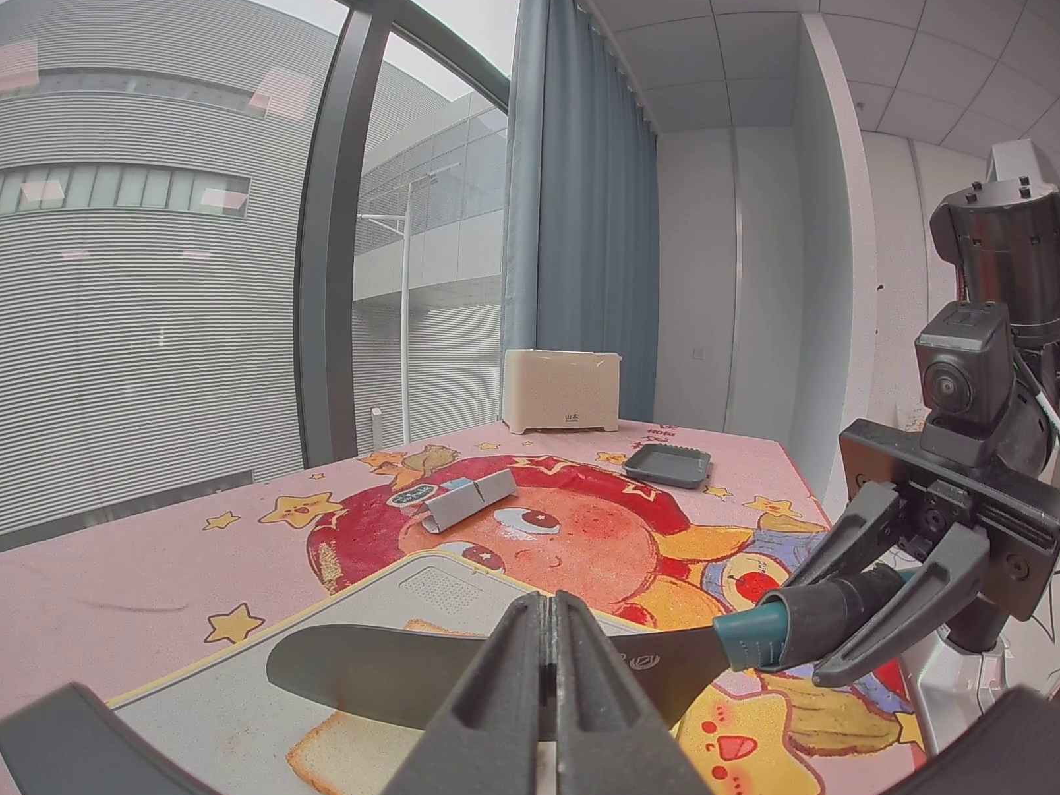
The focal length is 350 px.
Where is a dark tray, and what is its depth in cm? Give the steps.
Pixel: (648, 458)
Endpoints: (628, 458), (707, 471)
Size in pixels = sqrt((707 - 628)**2 + (471 - 458)**2) = 80 px
True size ~ 11.4 cm
Distance from the camera = focal length * true size / size in pixels = 350 * 11.4 / 80 = 49.9 cm
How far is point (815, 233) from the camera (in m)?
1.573
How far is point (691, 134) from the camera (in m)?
2.094
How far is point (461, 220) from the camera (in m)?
1.043
